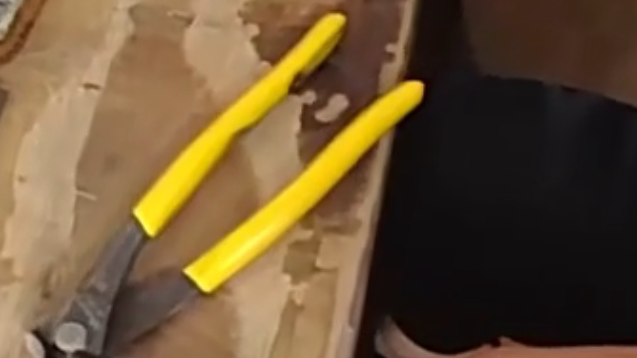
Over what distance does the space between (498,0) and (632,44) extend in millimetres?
185

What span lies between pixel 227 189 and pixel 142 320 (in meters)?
0.059

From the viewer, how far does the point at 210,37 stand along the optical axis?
42.1cm

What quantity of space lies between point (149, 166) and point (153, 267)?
0.041 m

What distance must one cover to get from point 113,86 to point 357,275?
123 millimetres

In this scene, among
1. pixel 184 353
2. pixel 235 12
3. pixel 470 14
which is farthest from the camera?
pixel 470 14

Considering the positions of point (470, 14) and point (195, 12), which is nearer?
point (195, 12)

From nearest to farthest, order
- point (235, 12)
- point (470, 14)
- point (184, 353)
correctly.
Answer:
point (184, 353)
point (235, 12)
point (470, 14)

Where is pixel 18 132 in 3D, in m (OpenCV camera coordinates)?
(-0.118, -0.018, 0.415)

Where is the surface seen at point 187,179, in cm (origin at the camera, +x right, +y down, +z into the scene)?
(-4.8, 0.0, 39.3)

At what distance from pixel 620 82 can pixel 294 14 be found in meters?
0.415

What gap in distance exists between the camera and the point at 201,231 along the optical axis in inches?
15.84

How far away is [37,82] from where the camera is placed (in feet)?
1.378

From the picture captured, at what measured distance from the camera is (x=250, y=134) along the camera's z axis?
0.406 meters

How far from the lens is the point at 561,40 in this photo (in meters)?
0.912

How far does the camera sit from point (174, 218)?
397mm

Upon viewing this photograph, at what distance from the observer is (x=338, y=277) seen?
0.388 m

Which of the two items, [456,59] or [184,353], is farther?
[456,59]

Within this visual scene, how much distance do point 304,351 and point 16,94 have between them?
0.153 metres

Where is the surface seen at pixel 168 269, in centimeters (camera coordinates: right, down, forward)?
(-5.6, 3.4, 39.7)

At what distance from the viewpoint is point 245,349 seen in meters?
0.383

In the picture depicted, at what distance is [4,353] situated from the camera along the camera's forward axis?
1.279 feet
